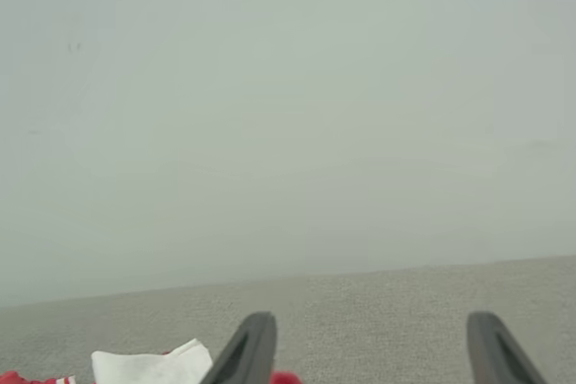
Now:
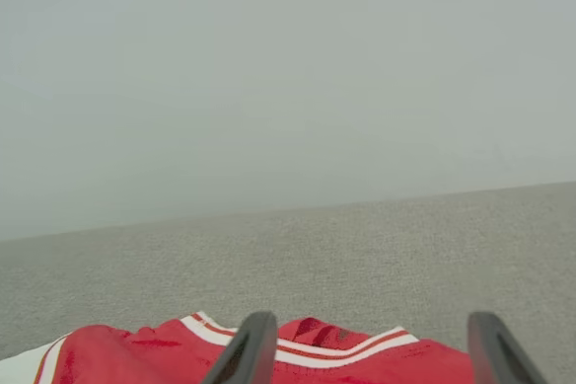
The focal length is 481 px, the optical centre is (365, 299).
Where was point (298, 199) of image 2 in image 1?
[347, 263]
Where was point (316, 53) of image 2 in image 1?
[370, 134]
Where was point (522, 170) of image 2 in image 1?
[561, 238]
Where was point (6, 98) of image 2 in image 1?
[89, 169]
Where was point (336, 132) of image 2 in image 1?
[386, 203]
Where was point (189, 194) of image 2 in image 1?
[246, 257]
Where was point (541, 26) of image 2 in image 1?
out of view
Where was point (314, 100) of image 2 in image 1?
[366, 174]
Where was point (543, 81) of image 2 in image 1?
out of view
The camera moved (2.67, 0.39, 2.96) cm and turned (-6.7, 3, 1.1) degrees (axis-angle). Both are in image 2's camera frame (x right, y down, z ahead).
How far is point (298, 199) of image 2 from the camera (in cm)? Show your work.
Match in image 1: (347, 263)
Lens distortion: small
Without the rotation = (347, 263) rotated by (6.7, -3, -1.1) degrees = (320, 206)
Shift in x = 320 - 298 = 22 px
Pixels from centre = 320 - 365 = -45 px
Depth = (focal length * move right - pixels from centre * move ahead) / shift = (481 * 2.67 - (-45) * 2.96) / 22 = (1284.27 - (-133.2)) / 22 = 1417.47 / 22 = 64.4 cm
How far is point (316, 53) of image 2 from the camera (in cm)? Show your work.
Match in image 1: (370, 134)
Lens distortion: small
Without the rotation = (370, 134) rotated by (6.7, -3, -1.1) degrees = (341, 68)
Shift in x = 341 - 316 = 25 px
Pixels from centre = 341 - 365 = -24 px
Depth = (focal length * move right - pixels from centre * move ahead) / shift = (481 * 2.67 - (-24) * 2.96) / 25 = (1284.27 - (-71.04)) / 25 = 1355.31 / 25 = 54.2 cm
